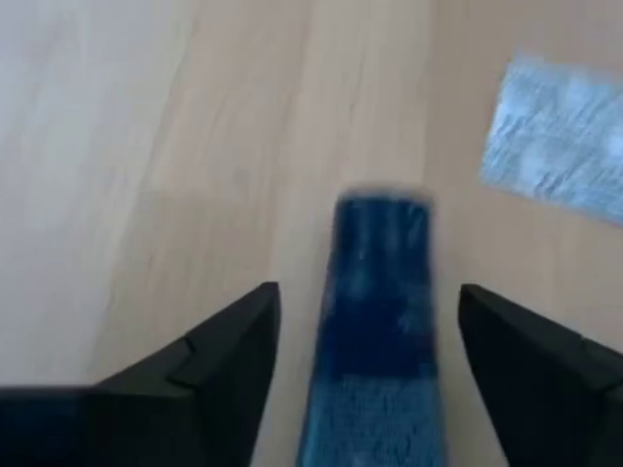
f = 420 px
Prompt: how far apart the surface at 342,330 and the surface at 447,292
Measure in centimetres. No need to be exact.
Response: 5

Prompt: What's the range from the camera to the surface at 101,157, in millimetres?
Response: 144

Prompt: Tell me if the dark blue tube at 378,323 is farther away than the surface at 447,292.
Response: no

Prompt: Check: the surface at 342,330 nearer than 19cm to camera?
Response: yes

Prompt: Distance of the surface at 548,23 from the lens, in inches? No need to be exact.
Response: 6

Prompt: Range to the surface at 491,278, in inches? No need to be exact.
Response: 5

